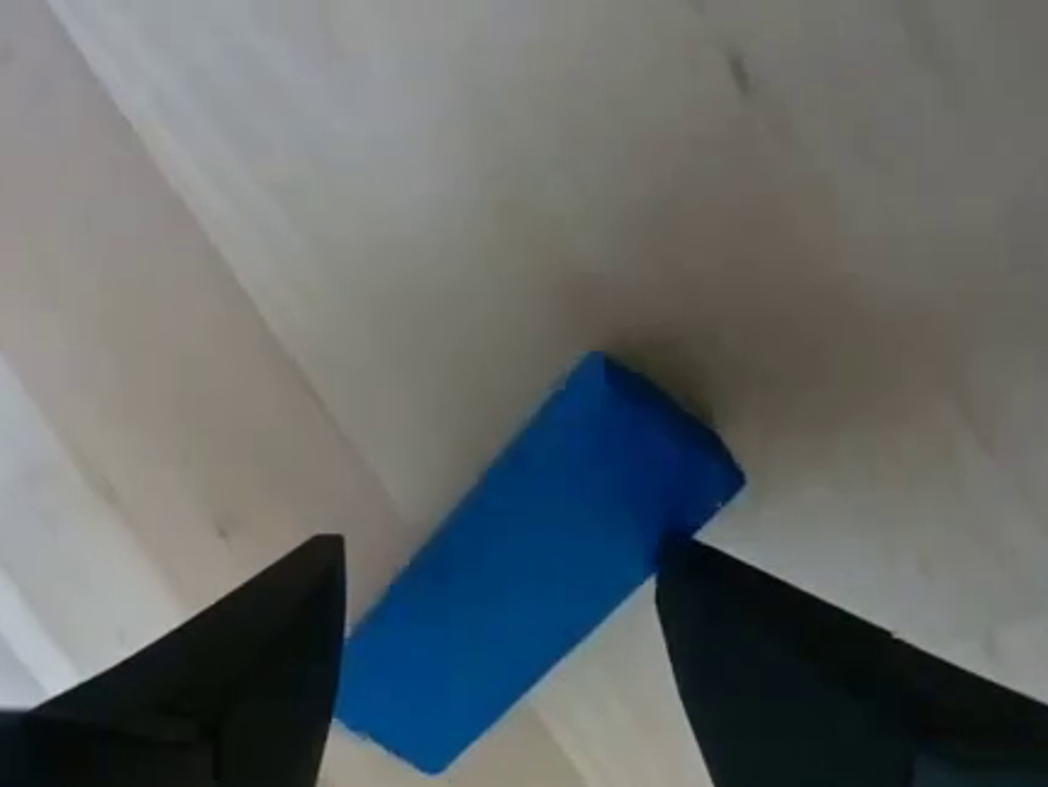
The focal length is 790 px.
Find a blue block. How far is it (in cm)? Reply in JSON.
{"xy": [612, 476], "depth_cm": 10.8}
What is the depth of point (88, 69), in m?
0.117
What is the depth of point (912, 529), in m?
0.110
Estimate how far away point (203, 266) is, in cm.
12.3
